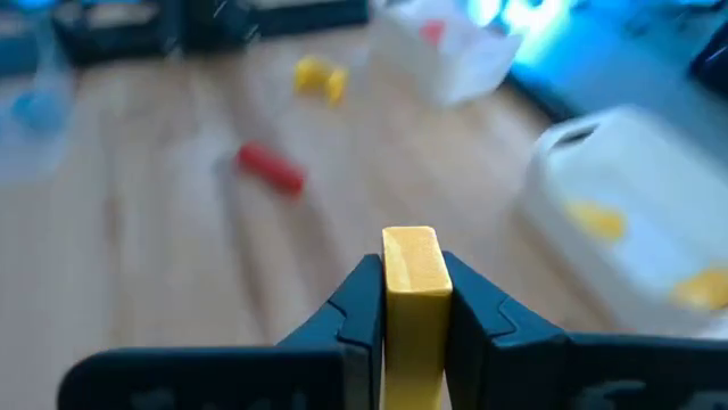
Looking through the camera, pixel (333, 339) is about 6.0cm away.
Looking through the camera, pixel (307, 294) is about 31.0cm away.
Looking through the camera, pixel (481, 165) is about 42.3cm away.
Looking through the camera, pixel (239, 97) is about 46.5cm away.
